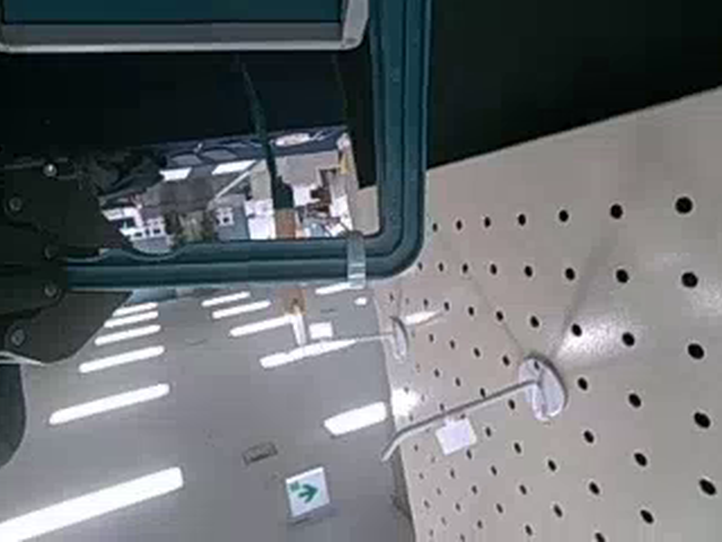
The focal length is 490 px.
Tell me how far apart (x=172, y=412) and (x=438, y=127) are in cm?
383.0

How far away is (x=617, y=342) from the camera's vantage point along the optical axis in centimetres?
23.2

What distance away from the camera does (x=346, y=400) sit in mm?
3804

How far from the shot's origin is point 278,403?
3.767m

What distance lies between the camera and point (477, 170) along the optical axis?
0.977 feet

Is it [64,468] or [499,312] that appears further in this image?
[64,468]

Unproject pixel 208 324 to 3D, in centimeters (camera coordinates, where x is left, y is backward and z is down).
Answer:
(146.2, -461.3, 51.0)

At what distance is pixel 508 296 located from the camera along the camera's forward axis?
29.3 cm

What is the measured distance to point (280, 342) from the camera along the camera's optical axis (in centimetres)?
442.6

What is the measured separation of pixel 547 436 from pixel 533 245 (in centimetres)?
11.2

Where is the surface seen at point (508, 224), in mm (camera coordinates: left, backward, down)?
(-83, -281, -26)

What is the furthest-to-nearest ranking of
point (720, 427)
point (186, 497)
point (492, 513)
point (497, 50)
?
point (186, 497)
point (492, 513)
point (497, 50)
point (720, 427)

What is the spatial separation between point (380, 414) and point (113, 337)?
2.571 metres

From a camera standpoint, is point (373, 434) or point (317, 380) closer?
point (373, 434)

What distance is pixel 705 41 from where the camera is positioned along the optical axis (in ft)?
0.635

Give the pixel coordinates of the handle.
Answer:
(400, 136)

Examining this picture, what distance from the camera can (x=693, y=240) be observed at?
191 mm

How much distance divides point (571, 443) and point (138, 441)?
3760 mm
